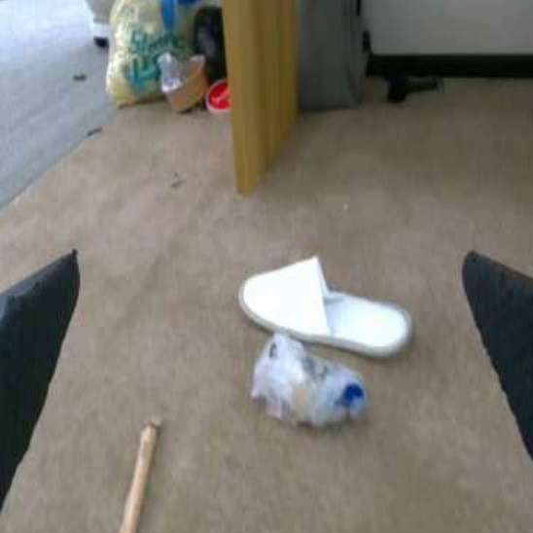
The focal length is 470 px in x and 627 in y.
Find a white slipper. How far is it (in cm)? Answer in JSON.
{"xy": [290, 300], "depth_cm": 72.9}
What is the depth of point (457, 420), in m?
0.582
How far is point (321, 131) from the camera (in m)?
1.214
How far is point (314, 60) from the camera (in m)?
1.272
